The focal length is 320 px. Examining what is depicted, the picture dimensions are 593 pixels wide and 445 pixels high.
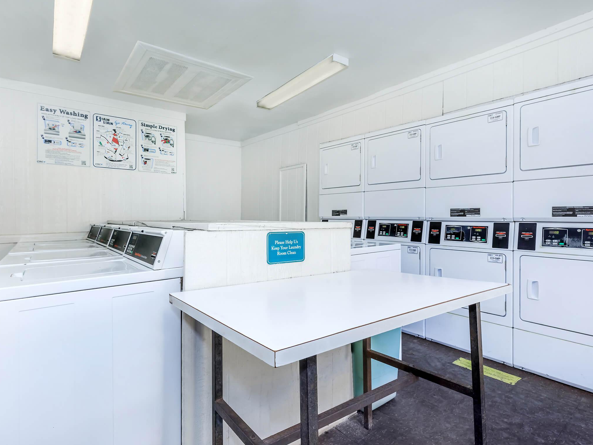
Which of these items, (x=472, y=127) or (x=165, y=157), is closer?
(x=472, y=127)

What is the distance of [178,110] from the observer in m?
4.50

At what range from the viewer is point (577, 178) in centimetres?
215

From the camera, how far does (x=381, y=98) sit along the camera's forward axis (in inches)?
149

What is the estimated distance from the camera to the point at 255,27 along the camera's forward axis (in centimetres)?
254

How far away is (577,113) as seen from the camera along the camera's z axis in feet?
7.05

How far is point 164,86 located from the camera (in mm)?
3116

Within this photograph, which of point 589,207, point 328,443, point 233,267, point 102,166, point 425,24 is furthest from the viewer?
point 102,166

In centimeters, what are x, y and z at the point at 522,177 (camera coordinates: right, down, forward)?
(171, -34, 241)

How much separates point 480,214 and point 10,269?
3.06 m

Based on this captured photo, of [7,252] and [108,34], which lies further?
[7,252]

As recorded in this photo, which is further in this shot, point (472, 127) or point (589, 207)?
point (472, 127)

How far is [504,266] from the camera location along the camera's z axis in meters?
2.52

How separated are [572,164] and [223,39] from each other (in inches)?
110

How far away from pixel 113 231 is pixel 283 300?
1820 mm

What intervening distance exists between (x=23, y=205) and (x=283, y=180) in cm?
332

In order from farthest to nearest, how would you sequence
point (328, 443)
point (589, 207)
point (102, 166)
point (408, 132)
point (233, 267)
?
point (102, 166) → point (408, 132) → point (589, 207) → point (328, 443) → point (233, 267)

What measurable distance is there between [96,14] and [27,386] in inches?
99.0

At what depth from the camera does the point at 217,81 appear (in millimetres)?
3167

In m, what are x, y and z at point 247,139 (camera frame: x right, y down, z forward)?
(-0.92, -1.57, 6.07)

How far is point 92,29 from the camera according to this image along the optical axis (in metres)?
2.57

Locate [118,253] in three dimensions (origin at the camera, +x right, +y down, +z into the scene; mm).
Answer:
(-1080, 188, 1957)

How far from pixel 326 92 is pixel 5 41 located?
3.02 metres
